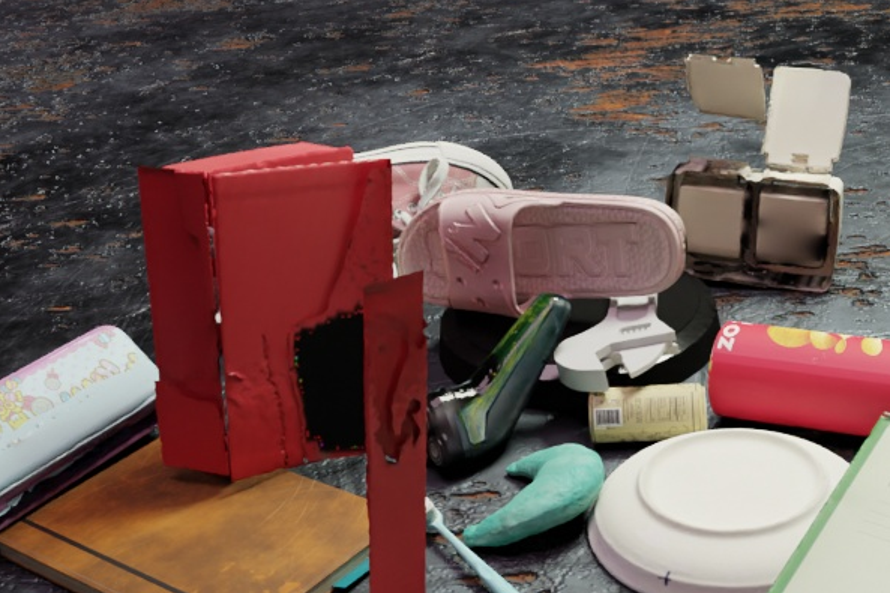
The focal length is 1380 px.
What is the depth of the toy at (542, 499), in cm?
88.6
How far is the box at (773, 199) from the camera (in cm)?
113.4
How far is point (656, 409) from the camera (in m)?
0.934
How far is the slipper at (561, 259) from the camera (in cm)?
103.9
